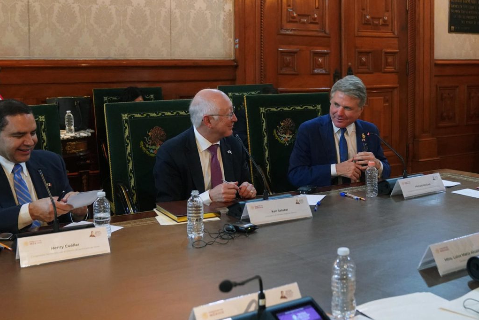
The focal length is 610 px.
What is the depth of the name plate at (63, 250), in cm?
169.9
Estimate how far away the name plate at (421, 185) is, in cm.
258.6
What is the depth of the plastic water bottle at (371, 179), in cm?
261.5
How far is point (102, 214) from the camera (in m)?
1.98
